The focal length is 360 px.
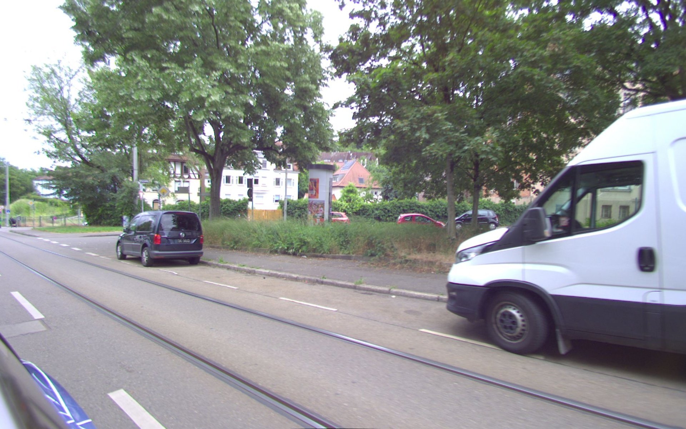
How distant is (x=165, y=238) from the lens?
36.9 feet

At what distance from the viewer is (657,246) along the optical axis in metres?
3.19

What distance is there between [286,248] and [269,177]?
175 ft

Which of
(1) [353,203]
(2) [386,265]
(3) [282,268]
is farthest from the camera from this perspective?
(1) [353,203]

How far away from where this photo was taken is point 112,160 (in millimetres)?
35558

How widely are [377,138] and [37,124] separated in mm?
35240

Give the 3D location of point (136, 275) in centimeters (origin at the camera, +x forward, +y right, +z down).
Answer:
(939, -531, 159)

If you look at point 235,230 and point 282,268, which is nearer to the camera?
point 282,268

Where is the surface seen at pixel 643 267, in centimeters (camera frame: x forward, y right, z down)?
(322, 276, 48)

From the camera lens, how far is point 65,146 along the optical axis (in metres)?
33.4

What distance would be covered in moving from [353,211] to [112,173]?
23713 millimetres

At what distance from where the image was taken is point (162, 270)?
10841 millimetres

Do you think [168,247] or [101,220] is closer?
[168,247]

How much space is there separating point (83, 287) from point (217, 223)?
8.83 m

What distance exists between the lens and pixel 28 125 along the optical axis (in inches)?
1381

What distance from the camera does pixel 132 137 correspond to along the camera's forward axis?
17.9 m

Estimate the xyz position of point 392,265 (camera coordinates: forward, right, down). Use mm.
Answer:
(9762, 1500, 1373)

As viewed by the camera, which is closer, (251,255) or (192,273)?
(192,273)

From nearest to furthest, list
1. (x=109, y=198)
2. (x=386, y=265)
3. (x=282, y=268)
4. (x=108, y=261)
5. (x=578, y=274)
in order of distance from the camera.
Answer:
1. (x=578, y=274)
2. (x=386, y=265)
3. (x=282, y=268)
4. (x=108, y=261)
5. (x=109, y=198)

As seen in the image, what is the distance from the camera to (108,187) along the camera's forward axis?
38046 mm

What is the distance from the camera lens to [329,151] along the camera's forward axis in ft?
71.3

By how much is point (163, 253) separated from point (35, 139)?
118ft

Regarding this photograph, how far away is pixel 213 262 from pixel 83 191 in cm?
3359
